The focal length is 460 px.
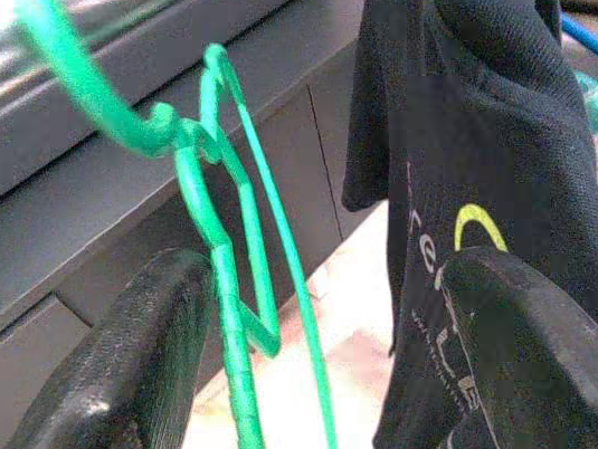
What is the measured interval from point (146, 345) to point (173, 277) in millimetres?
18

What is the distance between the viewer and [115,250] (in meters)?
0.460

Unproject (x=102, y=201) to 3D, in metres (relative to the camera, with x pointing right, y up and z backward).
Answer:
(-0.204, 0.024, -0.475)

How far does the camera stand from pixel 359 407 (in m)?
0.828

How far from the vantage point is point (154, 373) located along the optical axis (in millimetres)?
64

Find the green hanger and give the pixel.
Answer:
[235, 338]

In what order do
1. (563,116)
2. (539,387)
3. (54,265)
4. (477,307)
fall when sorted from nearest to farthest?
(539,387) → (477,307) → (563,116) → (54,265)

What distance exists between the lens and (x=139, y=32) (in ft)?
1.876

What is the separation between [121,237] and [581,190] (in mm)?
419

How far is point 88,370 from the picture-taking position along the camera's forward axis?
0.060 meters

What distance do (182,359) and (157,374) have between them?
0.034 feet

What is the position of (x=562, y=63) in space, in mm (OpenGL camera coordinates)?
(82, 50, -141)

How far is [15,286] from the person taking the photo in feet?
1.373

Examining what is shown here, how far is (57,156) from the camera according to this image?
1.818 feet

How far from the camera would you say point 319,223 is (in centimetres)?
74.5

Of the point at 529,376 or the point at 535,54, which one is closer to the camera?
the point at 529,376

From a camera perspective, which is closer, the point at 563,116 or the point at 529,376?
the point at 529,376

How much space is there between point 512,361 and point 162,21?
623 mm
